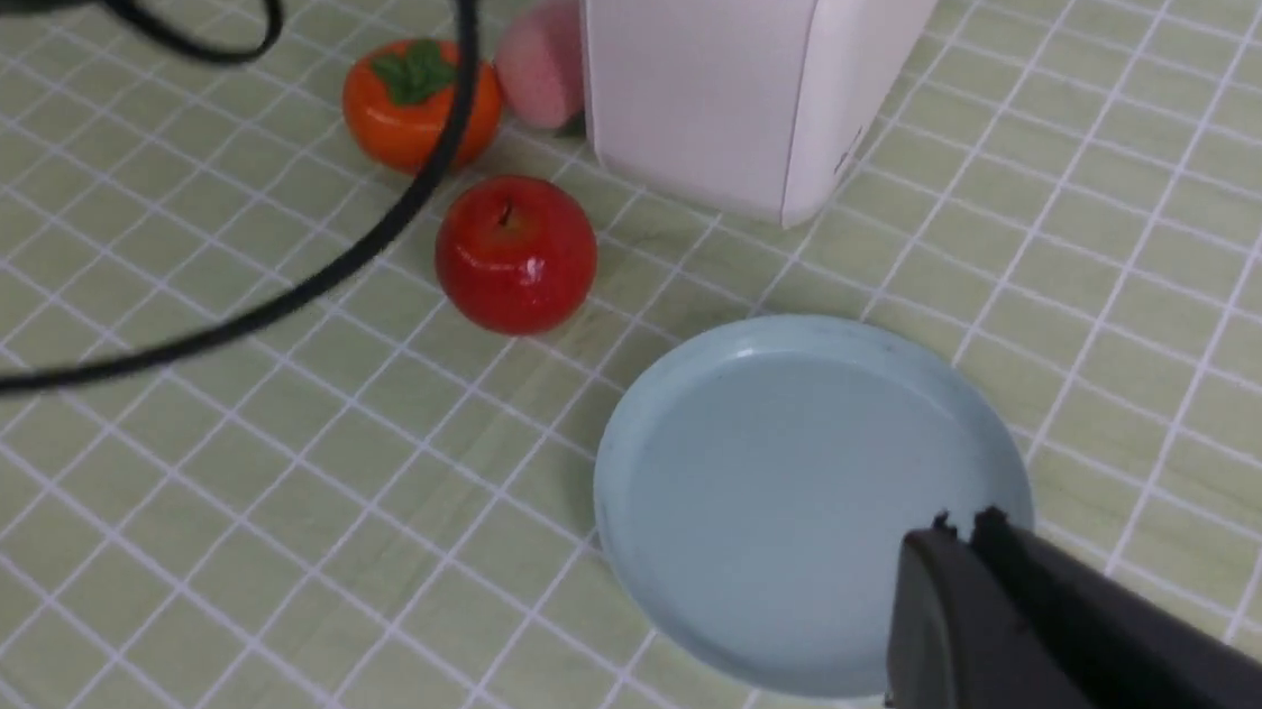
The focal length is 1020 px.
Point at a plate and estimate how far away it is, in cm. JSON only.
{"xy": [799, 433], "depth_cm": 48.3}
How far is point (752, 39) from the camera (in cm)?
43.8
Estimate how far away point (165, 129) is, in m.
0.67
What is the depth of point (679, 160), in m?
0.52
